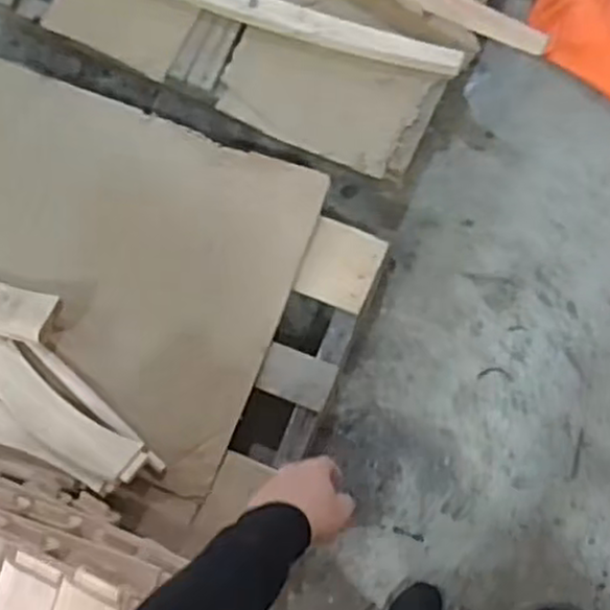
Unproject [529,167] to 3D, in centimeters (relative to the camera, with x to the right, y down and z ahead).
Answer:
(43.1, -26.0, 148.9)

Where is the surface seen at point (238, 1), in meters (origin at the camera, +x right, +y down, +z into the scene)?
(-0.121, -0.558, 1.490)

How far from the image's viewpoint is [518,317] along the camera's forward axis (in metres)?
1.41

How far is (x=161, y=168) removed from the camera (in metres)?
1.43

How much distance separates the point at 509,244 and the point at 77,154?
81.8 cm

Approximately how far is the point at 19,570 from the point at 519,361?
904 mm

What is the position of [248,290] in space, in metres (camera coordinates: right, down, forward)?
(-0.099, -0.022, 1.355)

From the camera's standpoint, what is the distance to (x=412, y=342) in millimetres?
1394

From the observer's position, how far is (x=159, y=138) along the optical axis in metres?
1.43

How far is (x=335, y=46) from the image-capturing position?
146.0cm

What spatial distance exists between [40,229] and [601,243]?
103.6cm

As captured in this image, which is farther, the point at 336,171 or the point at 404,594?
the point at 336,171

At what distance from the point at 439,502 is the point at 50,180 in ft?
3.02

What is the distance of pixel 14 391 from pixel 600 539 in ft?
3.44

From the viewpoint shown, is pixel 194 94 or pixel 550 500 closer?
pixel 550 500

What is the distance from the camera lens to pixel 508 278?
1434 mm

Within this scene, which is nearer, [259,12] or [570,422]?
[570,422]

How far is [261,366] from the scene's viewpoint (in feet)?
4.35

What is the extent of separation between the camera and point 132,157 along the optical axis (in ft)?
4.71

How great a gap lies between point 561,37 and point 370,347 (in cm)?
71.3

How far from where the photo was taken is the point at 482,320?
55.31 inches
